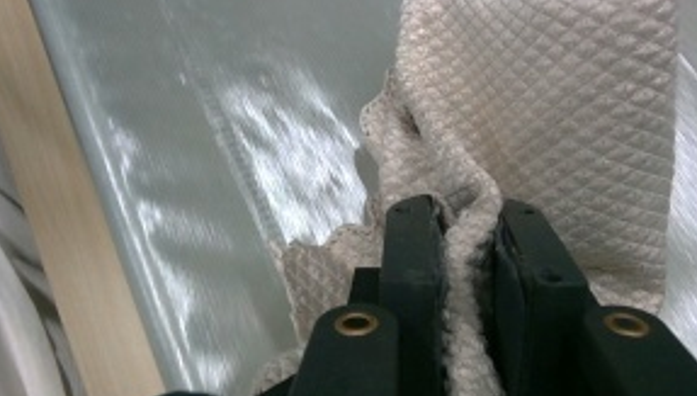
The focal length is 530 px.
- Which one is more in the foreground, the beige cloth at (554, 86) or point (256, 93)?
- the beige cloth at (554, 86)
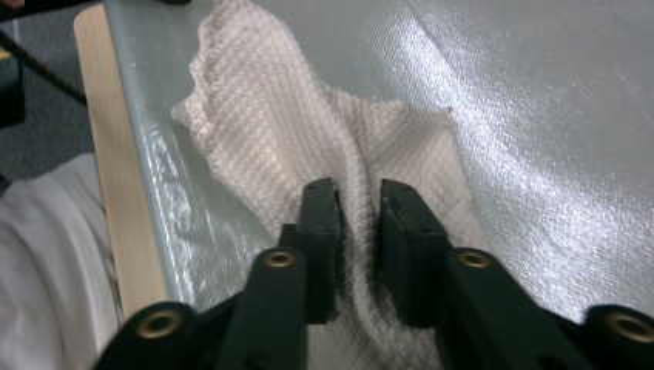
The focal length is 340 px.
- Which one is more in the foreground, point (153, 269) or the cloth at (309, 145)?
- the cloth at (309, 145)
